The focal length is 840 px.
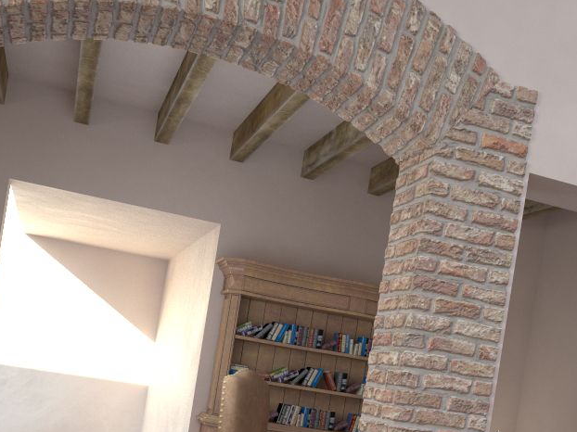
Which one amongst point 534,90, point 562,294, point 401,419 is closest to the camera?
point 401,419

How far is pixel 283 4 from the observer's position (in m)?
3.41

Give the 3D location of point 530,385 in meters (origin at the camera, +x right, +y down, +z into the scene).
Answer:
(1.95, 1.34, 6.56)

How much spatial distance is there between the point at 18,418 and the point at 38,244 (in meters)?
1.74

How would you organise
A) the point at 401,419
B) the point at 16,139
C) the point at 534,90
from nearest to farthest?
the point at 401,419 → the point at 534,90 → the point at 16,139

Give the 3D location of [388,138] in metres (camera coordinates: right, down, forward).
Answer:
(0.43, -0.33, 3.75)

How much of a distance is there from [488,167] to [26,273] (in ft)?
20.2

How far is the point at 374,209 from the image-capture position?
6537 millimetres

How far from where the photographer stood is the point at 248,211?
20.6 feet

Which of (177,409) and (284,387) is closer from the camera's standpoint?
(284,387)

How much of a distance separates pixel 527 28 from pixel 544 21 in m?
0.09

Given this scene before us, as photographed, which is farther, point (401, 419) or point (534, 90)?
point (534, 90)

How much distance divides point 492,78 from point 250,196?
294 centimetres

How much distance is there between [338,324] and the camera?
628 centimetres

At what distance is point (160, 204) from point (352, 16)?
2.96m

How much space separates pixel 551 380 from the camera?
629cm

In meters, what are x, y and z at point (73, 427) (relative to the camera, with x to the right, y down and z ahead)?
(-2.19, 2.14, 8.50)

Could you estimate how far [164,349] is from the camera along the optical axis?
8.01 metres

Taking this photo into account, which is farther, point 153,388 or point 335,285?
point 153,388

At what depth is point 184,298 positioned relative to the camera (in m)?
7.35

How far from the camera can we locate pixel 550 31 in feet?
12.2

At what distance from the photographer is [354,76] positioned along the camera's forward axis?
3.44 metres

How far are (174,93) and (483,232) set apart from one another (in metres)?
2.38
